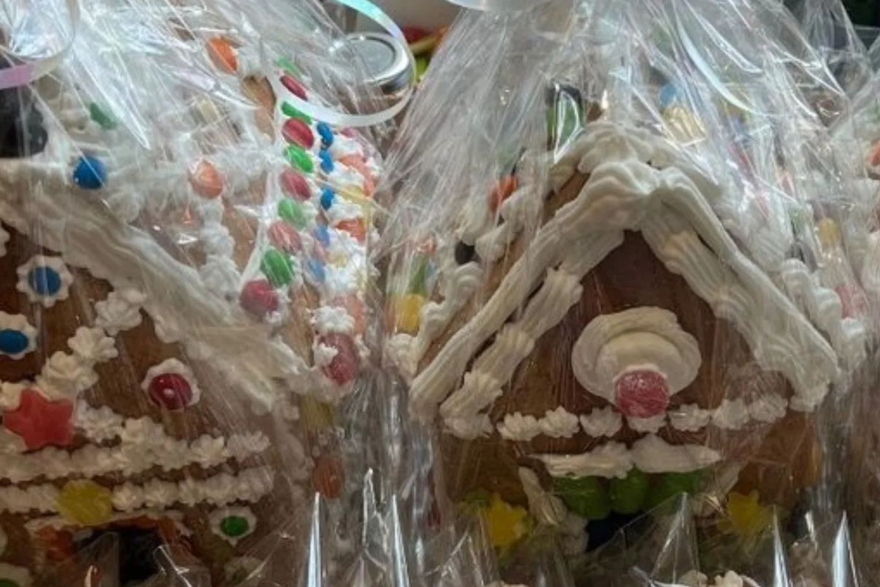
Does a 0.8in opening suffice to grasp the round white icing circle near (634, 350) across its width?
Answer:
nope
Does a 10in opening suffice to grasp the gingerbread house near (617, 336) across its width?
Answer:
yep
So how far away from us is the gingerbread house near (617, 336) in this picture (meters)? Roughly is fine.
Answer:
0.63m
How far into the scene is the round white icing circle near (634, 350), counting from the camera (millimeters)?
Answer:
626mm
